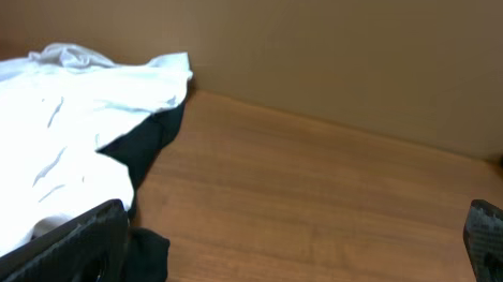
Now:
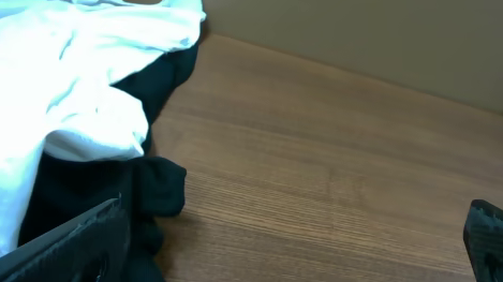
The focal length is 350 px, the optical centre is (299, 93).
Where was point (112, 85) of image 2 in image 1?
[98, 151]
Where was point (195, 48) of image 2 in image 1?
[182, 107]
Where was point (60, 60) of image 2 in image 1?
[48, 128]
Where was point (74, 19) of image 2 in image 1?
[64, 84]
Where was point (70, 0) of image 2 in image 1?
[60, 64]
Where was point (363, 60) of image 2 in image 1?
[345, 112]
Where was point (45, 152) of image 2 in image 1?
[31, 236]
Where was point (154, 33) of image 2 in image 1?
[142, 94]
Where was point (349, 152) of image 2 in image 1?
[332, 209]
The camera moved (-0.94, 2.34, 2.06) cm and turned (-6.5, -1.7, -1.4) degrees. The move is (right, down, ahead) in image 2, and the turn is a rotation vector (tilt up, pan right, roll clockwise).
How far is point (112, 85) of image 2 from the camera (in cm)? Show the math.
In image 1: (98, 151)
Lens distortion: small
With the camera's turn undone = (98, 151) rotated by (6.5, 1.7, 1.4) degrees = (113, 106)
Shift in y = 106 - 85 = 21 px
Pixels from centre = 106 - 93 = 13 px
Depth = (focal length * move down - pixels from centre * move ahead) / shift = (350 * 2.34 - 13 * 2.06) / 21 = (819 - 26.78) / 21 = 792.22 / 21 = 37.7 cm
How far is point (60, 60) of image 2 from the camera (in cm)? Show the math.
In image 1: (48, 128)
Lens distortion: small
With the camera's turn undone = (48, 128) rotated by (6.5, 1.7, 1.4) degrees = (64, 82)
Shift in y = 82 - 60 = 22 px
Pixels from centre = 82 - 93 = -11 px
Depth = (focal length * move down - pixels from centre * move ahead) / shift = (350 * 2.34 - (-11) * 2.06) / 22 = (819 - (-22.66)) / 22 = 841.66 / 22 = 38.3 cm
